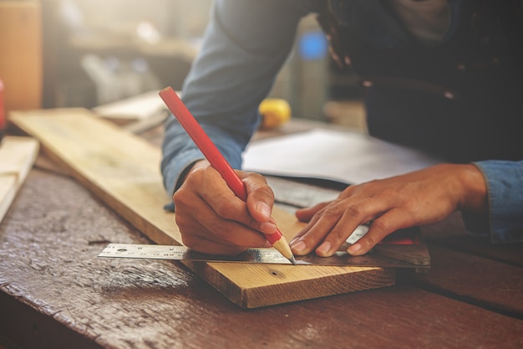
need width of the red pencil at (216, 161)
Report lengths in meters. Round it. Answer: 0.01 m.
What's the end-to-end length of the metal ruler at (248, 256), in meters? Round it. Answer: 0.25 m.
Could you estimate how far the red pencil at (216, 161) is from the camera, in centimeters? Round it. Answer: 64 cm.
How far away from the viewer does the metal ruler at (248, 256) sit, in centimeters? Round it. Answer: 65 cm.
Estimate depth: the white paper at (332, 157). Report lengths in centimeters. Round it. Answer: 109 cm.
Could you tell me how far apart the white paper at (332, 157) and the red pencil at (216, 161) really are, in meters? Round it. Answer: 0.47 m.
